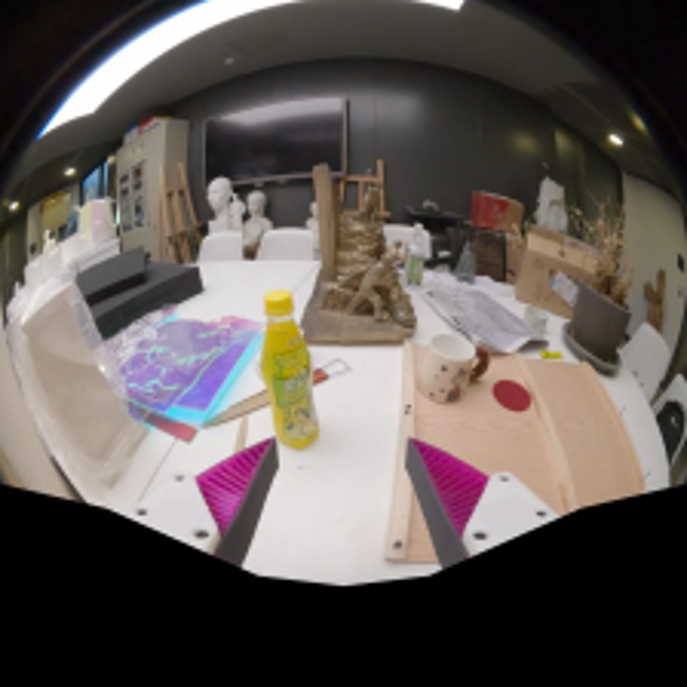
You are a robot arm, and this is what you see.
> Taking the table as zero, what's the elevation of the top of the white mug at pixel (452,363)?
9.2 cm
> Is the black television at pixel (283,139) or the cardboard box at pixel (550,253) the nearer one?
the cardboard box
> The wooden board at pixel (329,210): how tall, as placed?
37.0 cm
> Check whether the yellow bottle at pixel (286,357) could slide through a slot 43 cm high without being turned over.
yes
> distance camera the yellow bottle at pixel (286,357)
28.8 cm
